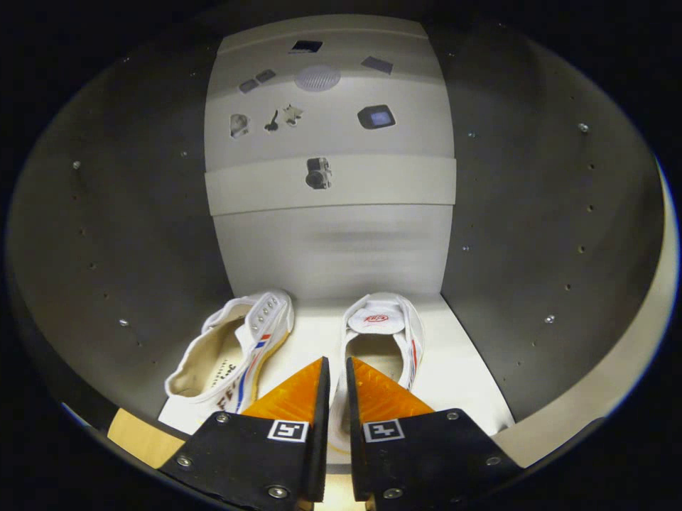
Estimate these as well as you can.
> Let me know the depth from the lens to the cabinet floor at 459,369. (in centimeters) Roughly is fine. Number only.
20
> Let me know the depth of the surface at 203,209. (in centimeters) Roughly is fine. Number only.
28
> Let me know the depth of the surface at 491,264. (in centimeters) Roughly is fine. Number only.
21
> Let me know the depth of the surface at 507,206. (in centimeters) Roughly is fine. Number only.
17
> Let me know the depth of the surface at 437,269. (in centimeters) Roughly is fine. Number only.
34
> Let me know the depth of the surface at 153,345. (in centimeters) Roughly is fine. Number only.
16
